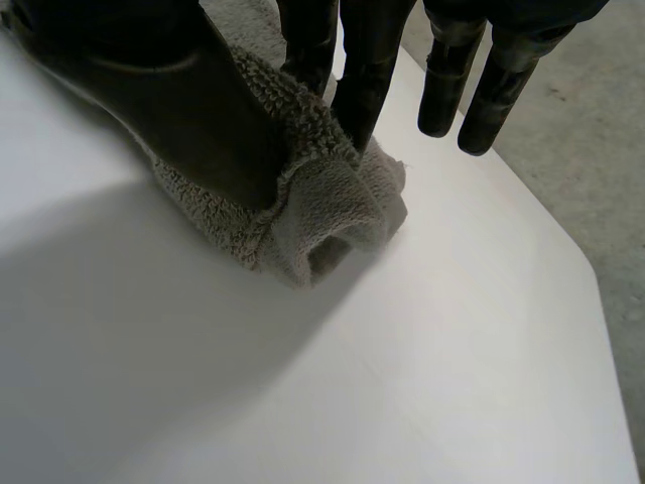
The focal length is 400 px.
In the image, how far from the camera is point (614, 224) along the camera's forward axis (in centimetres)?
56.8

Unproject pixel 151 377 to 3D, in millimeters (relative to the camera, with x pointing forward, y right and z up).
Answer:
(130, -55, -46)

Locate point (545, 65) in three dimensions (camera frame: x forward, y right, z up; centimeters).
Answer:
(54.1, 31.2, 23.9)

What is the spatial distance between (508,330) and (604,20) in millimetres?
461

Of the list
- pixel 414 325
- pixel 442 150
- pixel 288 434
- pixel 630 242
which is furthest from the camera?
pixel 630 242

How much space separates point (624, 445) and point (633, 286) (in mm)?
374

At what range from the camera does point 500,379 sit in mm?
242

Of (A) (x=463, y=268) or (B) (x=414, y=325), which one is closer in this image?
(B) (x=414, y=325)

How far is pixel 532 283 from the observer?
1.191 feet

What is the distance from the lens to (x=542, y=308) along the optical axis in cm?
34.6

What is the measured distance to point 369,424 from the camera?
0.168 metres

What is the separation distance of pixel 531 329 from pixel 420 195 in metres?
0.136

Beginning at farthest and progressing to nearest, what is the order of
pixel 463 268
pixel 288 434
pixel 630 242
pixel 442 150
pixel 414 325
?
pixel 630 242 > pixel 442 150 > pixel 463 268 > pixel 414 325 > pixel 288 434

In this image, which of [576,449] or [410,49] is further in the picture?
[410,49]

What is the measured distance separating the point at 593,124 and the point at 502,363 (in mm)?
452

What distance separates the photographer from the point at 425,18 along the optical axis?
589mm

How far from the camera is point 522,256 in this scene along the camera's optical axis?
38.8cm

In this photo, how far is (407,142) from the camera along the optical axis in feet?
1.203

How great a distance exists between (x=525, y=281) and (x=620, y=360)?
1.411 feet

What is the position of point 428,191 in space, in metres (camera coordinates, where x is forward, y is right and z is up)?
(0.329, 0.091, 0.039)

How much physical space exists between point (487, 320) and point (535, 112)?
427 mm

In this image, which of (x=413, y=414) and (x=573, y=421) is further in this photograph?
(x=573, y=421)

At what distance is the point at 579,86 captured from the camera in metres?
0.531
